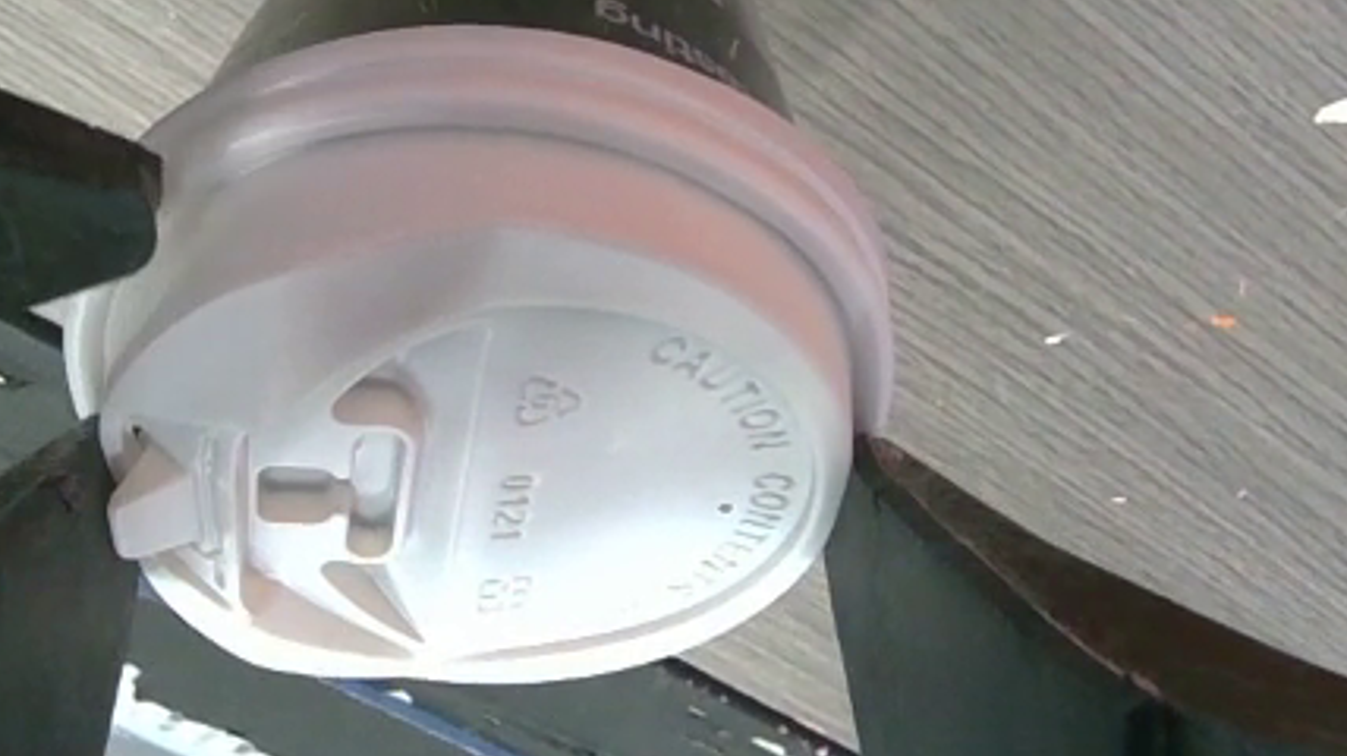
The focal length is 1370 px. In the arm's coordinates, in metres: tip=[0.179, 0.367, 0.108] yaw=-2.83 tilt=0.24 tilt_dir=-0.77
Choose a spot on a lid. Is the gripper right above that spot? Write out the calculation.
Lid: pixel (483, 439)
Spot straight below the gripper: (484, 446)
Error right in the picture: about 0.002 m
Error up in the picture: about 0.016 m
Picture right, in the arm's axes = (cos(yaw), sin(yaw)) = (cos(-2.83), sin(-2.83)) = (-0.952, -0.307)
Picture up, in the arm's axes = (-sin(yaw), cos(yaw)) = (0.307, -0.952)
Move = error right * picture right + error up * picture up = 0.002 * (-0.952, -0.307) + 0.016 * (0.307, -0.952) = (0.003, -0.016) m
Goal = tip + move = (0.179, 0.367) + (0.003, -0.016) = (0.182, 0.351) m
Distance to move = sqrt(0.003^2 + (-0.016)^2) = 0.016 m
Lined up (within 0.02 m)? 0.016 < 0.02, so yes
